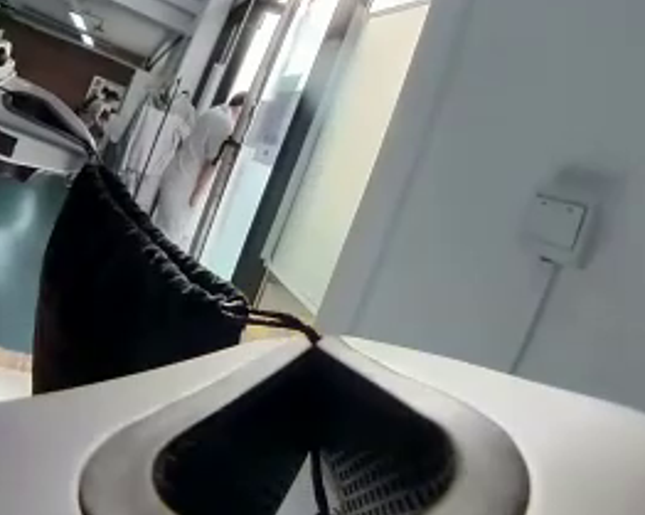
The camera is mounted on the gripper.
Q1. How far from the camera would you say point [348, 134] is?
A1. Looks like 1.467 m.

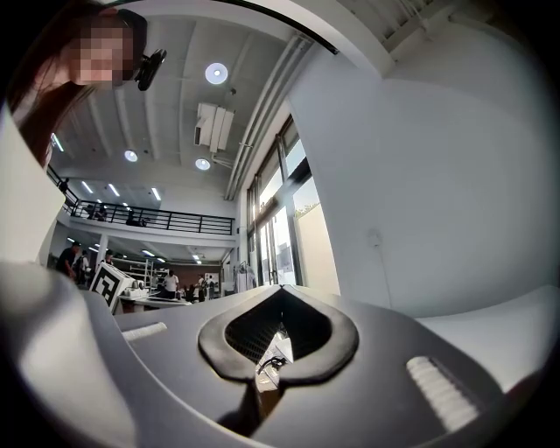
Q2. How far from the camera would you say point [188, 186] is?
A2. Looks like 5.664 m.

